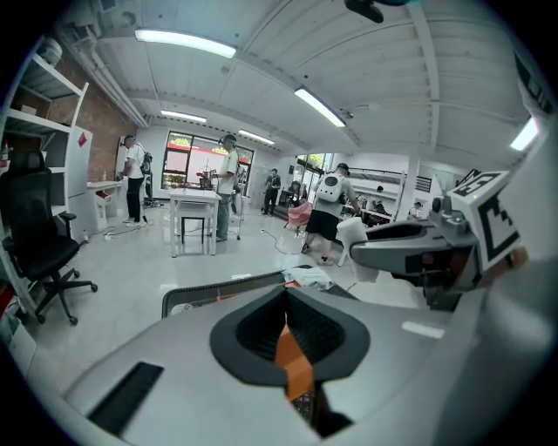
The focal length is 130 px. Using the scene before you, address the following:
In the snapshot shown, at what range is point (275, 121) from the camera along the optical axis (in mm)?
3013

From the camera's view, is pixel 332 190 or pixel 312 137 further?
pixel 312 137

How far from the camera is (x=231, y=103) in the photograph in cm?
230.7

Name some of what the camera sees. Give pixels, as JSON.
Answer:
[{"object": "orange box", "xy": [293, 366]}]

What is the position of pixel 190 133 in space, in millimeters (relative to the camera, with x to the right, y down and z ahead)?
(-3088, -3022, 3507)

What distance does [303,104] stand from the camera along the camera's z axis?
2.107 m

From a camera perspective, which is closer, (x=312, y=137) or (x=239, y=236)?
(x=239, y=236)

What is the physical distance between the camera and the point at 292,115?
101.82 inches

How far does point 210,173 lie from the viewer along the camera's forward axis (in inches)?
65.05

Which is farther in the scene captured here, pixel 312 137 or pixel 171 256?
pixel 312 137

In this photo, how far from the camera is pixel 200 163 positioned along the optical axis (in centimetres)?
421.3

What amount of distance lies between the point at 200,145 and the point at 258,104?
9.675 ft

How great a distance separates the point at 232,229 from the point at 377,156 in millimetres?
7305

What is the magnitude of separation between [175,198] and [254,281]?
1340mm

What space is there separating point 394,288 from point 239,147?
616.8 cm

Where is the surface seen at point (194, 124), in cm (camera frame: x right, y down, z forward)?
(-292.4, -333.6, 342.0)

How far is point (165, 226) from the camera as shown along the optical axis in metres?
2.054

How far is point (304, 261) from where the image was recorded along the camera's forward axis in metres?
1.995
